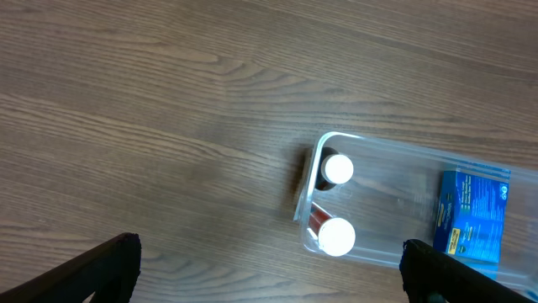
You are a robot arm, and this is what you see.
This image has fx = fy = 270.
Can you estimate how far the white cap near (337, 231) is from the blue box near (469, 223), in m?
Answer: 0.24 m
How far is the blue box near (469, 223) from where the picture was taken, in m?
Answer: 0.36 m
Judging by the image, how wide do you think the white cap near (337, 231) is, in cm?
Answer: 3 cm
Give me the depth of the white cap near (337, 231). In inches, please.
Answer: 10 in
